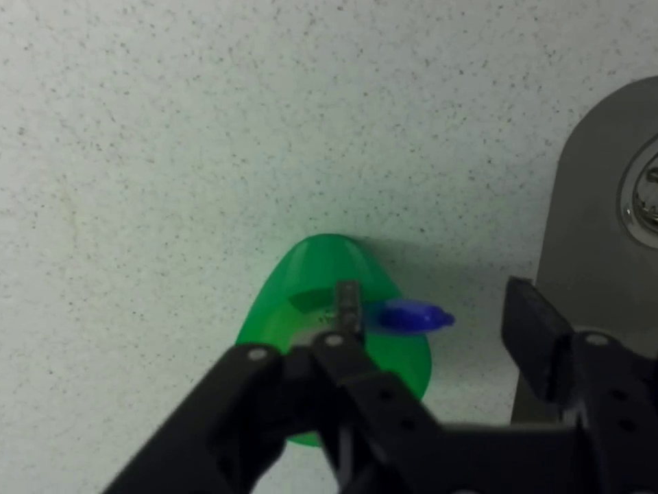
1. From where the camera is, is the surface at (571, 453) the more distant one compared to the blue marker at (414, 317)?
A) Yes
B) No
B
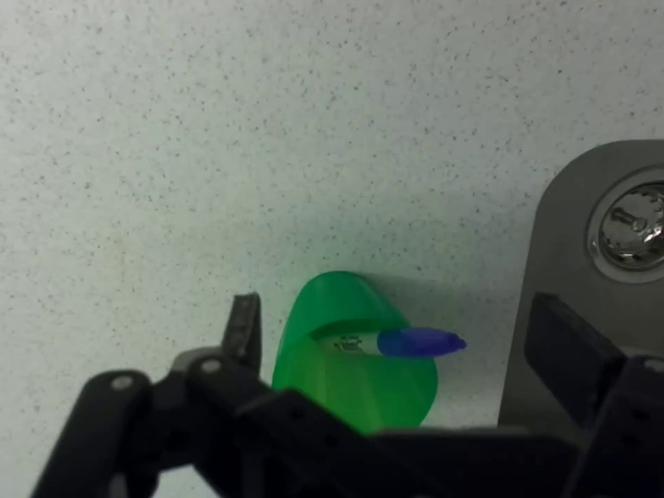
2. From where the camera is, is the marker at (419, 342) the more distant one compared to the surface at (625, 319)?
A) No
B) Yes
A
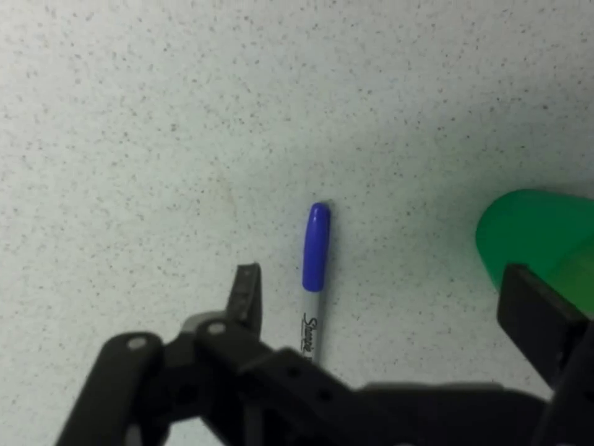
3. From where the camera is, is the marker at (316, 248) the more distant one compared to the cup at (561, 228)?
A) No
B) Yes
B
